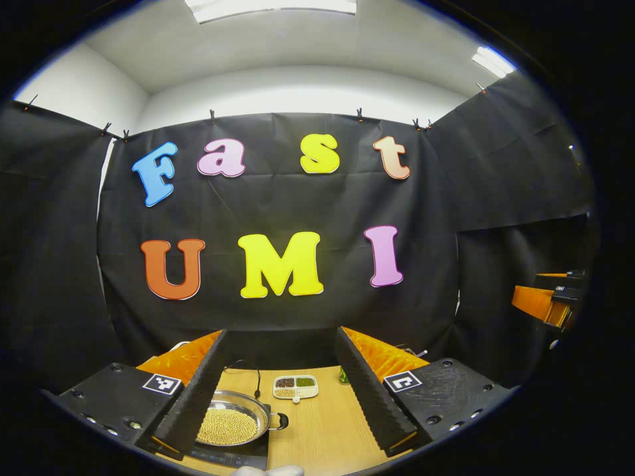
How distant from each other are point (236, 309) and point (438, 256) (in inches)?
36.11

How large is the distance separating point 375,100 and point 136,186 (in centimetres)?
144.1

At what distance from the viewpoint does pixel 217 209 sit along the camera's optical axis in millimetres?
796

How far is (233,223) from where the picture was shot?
2.642ft

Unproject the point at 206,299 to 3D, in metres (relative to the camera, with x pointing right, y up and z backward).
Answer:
(-0.442, -0.287, -0.734)

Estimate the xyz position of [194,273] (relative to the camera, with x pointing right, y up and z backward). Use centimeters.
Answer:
(-48.9, -16.4, -73.8)

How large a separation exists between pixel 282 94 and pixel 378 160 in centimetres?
73.7

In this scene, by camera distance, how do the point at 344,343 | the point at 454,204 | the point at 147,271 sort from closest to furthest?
the point at 344,343, the point at 147,271, the point at 454,204

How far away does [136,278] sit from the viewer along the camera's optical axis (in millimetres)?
655

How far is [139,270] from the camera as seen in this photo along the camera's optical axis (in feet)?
2.186

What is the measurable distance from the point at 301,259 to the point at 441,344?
2.848 ft

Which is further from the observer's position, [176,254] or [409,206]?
[409,206]

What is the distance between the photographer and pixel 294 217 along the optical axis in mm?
863

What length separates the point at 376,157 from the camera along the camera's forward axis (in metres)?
0.935

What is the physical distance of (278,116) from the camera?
87.8cm

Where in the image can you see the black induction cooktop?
(237, 452)

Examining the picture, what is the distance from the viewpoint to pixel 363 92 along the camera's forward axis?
39.82 inches

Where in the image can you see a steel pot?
(231, 424)

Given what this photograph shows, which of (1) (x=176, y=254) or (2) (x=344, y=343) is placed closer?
(2) (x=344, y=343)
